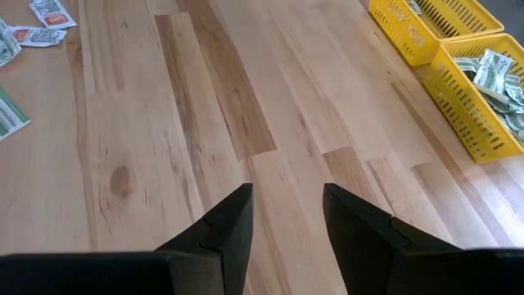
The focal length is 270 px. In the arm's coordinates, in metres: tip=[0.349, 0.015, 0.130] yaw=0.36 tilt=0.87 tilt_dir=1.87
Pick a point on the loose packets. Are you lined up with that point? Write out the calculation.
Loose packets: pixel (49, 17)
Spot straight below the gripper: (268, 249)
Error right in the image: about -0.272 m
Error up in the image: about 0.260 m
Image right, in the arm's axes = (cos(yaw), sin(yaw)) = (cos(0.36), sin(0.36)) = (0.936, 0.352)
Image up, in the arm's axes = (-sin(yaw), cos(yaw)) = (-0.352, 0.936)
Move = error right * image right + error up * image up = -0.272 * (0.936, 0.352) + 0.260 * (-0.352, 0.936) = (-0.346, 0.148) m
New position = tip + move = (0.349, 0.015) + (-0.346, 0.148) = (0.003, 0.163) m
Distance to move = sqrt((-0.346)^2 + 0.148^2) = 0.376 m
Lined up (within 0.02 m)? 0.376 >= 0.02, so no
